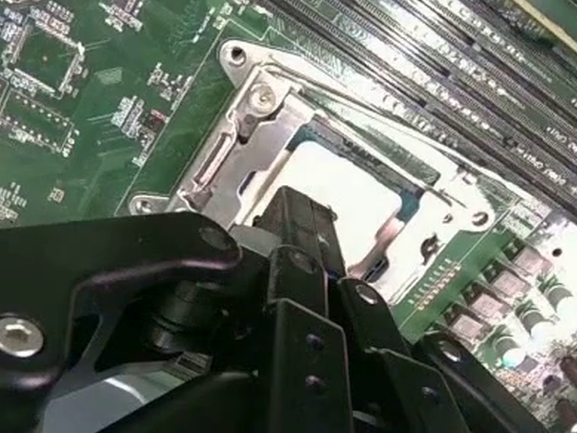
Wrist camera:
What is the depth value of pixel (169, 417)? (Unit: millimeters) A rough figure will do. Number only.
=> 73
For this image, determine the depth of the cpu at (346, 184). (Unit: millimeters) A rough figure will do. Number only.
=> 181
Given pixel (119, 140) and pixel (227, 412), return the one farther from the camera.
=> pixel (119, 140)
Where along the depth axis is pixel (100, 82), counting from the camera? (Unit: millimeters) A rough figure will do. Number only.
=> 172
